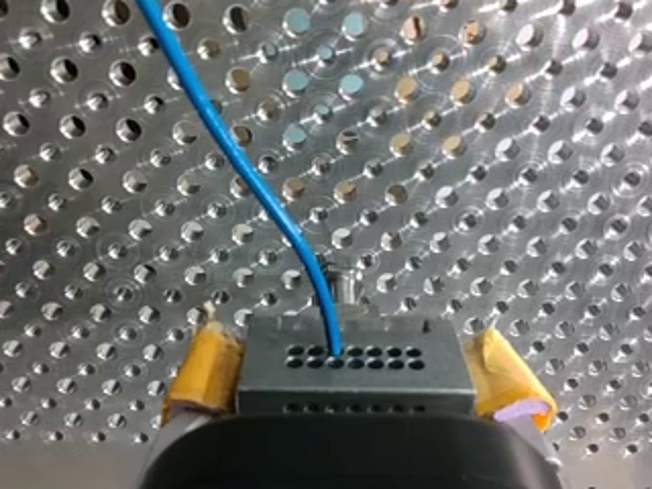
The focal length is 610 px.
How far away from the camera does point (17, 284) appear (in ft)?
0.844

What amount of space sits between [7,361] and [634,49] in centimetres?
28.3

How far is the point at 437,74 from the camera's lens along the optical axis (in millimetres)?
219

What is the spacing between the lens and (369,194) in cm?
24.0

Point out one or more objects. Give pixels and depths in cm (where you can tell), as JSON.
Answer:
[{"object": "blue cable", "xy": [245, 166]}, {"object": "grey connector", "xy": [357, 371], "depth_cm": 10.2}]

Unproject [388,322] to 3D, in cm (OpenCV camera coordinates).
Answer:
(1.2, 1.5, 11.5)

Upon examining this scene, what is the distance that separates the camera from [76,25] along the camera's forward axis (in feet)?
0.698

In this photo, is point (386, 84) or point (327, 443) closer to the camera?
point (327, 443)

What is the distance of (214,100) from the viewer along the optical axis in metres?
0.226

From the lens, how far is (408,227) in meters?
0.246

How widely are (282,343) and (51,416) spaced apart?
0.224 m

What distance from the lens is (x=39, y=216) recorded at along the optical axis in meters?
0.245

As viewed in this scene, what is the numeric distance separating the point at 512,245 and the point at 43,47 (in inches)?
7.43

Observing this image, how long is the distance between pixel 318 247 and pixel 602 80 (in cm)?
12.2

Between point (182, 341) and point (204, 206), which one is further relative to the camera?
point (182, 341)

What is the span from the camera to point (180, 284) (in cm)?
25.7

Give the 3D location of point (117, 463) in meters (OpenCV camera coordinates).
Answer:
(-0.102, 0.108, 0.303)
